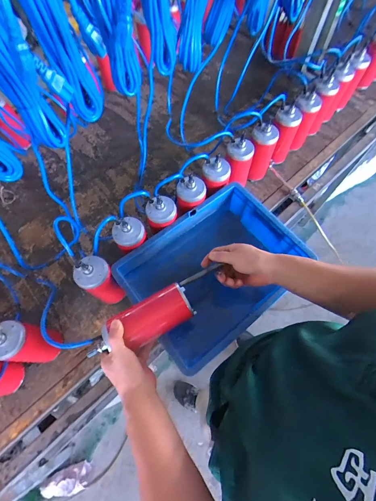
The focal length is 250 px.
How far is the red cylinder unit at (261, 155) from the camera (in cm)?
79.5
